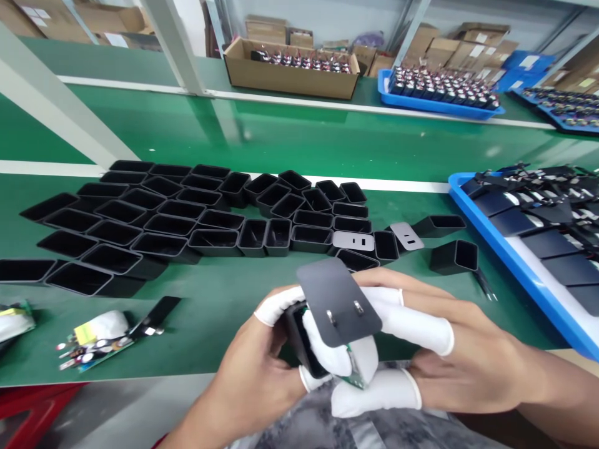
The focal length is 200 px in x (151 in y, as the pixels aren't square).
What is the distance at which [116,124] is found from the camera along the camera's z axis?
1.385 feet

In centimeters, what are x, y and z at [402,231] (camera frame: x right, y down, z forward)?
(15.0, 1.3, 27.1)

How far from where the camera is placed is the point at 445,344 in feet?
0.274

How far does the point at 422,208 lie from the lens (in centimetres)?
36.7

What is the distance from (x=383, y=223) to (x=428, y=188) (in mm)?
179

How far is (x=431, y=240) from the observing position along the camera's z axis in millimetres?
328

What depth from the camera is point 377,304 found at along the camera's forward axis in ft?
0.335

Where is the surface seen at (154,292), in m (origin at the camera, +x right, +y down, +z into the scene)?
(-0.181, 0.114, 0.264)

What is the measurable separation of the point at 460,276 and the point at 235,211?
0.389 metres

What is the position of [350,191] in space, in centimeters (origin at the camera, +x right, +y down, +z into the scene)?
(8.6, -7.3, 32.1)

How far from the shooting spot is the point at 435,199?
38.8cm

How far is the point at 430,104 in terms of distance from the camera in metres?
0.603

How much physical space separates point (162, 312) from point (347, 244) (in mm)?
245

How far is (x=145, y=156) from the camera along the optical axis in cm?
41.7

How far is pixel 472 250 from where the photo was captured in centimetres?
26.0
